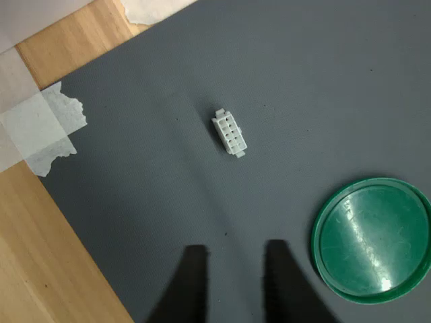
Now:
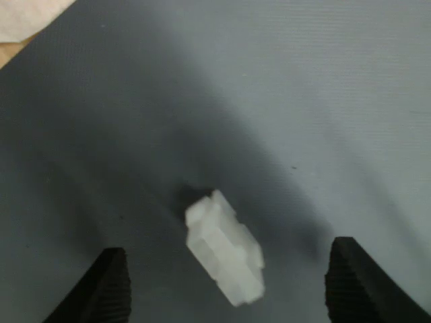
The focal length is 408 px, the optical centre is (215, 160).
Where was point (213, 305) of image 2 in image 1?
[225, 174]
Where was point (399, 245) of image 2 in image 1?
[319, 153]
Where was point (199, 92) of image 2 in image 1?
[239, 63]
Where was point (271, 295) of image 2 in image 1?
[256, 172]
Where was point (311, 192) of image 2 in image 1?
[282, 120]
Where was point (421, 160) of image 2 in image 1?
[333, 112]
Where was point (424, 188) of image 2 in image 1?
[333, 125]
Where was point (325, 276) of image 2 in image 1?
on the gripper
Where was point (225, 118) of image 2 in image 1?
[249, 78]
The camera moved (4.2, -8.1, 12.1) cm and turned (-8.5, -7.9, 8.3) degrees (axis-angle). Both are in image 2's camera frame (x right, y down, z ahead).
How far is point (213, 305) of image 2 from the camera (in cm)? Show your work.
In image 1: (225, 174)
Lens distortion: small
Without the rotation = (225, 174) rotated by (8.5, 7.9, -8.3) degrees = (280, 107)
Disparity in y = 107 - 305 = -198 px
Pixels from centre = 107 - 160 = -53 px
Depth = (focal length * move down - pixels from centre * move ahead) / disparity = (408 * (-8.1) - (-53) * 12.1) / (-198) = (-3304.8 - (-641.3)) / (-198) = -2663.5 / (-198) = 13.5 cm
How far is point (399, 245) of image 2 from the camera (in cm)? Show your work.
In image 1: (319, 153)
Lens distortion: small
Without the rotation = (319, 153) rotated by (8.5, 7.9, -8.3) degrees = (377, 70)
Disparity in y = 70 - 245 = -175 px
Pixels from centre = 70 - 160 = -90 px
Depth = (focal length * move down - pixels from centre * move ahead) / disparity = (408 * (-8.1) - (-90) * 12.1) / (-175) = (-3304.8 - (-1089)) / (-175) = -2215.8 / (-175) = 12.7 cm
